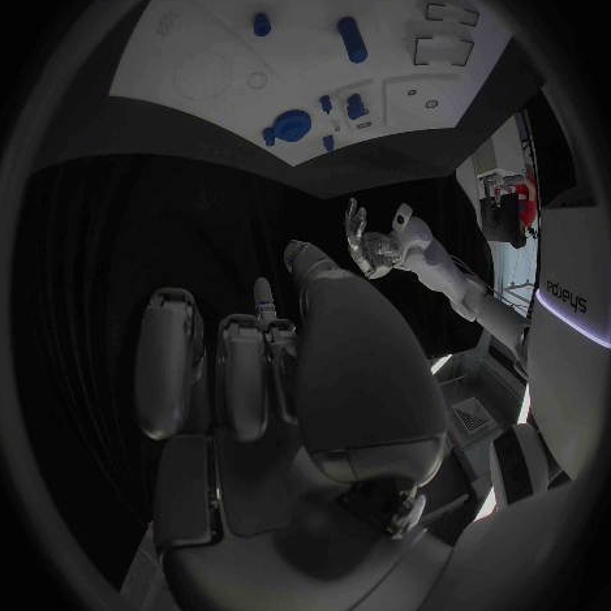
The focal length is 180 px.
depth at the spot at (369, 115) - 21.5 cm
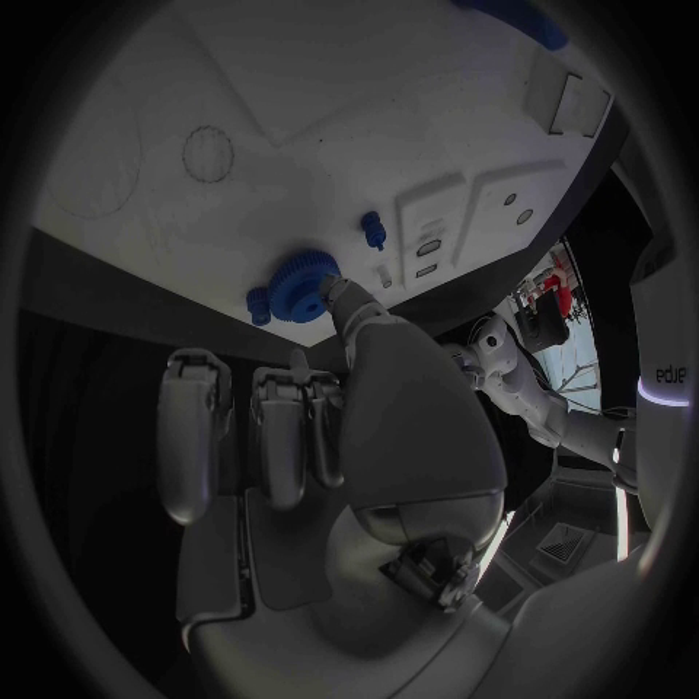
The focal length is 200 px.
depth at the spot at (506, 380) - 29.9 cm
